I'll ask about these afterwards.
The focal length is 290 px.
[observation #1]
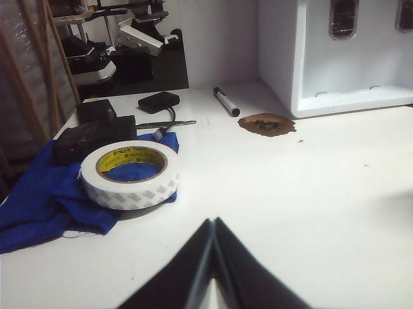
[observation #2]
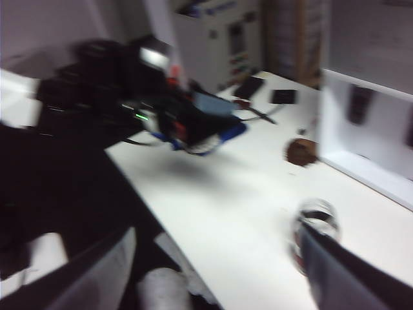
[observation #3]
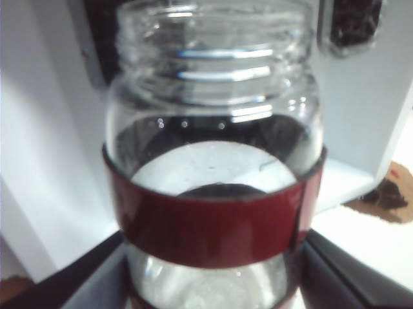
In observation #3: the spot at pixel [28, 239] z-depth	0.128 m
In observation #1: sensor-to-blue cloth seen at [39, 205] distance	0.339 m
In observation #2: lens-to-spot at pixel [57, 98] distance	0.401 m
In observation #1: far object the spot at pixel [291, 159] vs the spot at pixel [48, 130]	the spot at pixel [48, 130]
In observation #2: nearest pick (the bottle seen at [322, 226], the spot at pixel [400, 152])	the bottle seen at [322, 226]
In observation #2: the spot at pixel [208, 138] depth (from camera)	0.386 m
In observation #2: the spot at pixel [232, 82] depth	2.173 m
